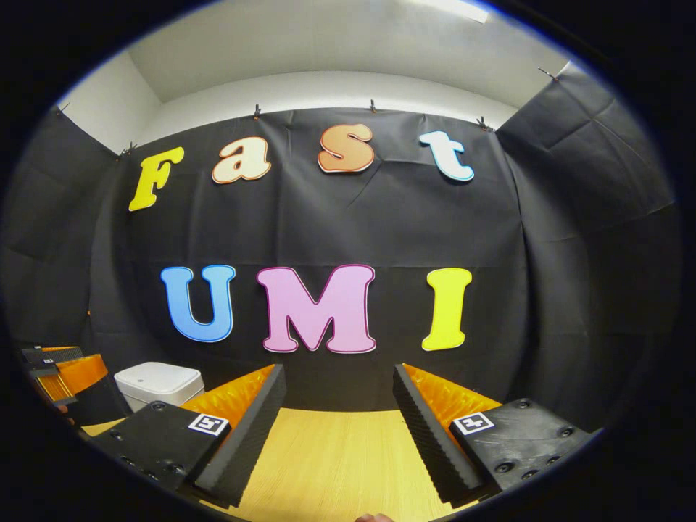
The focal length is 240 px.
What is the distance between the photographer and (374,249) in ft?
2.29

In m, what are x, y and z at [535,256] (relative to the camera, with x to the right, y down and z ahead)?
(0.705, -0.026, 0.663)

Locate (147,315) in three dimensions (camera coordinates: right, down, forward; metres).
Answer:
(-0.859, 0.259, 0.696)

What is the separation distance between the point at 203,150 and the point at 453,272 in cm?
111.7

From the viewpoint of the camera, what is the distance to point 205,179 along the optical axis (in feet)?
2.46

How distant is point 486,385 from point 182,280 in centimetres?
123.6

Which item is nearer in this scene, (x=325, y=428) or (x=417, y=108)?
(x=325, y=428)

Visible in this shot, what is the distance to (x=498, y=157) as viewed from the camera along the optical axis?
0.73m

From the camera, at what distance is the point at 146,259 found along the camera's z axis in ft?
2.33

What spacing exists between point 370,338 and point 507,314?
509 mm

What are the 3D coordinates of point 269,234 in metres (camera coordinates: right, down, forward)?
(-0.253, -0.098, 0.715)

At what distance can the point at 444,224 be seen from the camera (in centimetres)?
70.3

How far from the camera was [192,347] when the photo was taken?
68.9 cm

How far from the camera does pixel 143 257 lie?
0.71 meters

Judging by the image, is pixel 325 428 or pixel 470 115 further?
pixel 470 115

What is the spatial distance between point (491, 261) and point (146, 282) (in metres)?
1.35

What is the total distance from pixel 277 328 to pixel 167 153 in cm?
105.8

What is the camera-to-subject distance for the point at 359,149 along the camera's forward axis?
736mm

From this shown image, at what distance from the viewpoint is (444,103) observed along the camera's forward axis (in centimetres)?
83.2

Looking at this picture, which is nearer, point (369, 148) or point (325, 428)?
point (325, 428)

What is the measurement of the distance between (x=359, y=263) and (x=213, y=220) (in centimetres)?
55.4
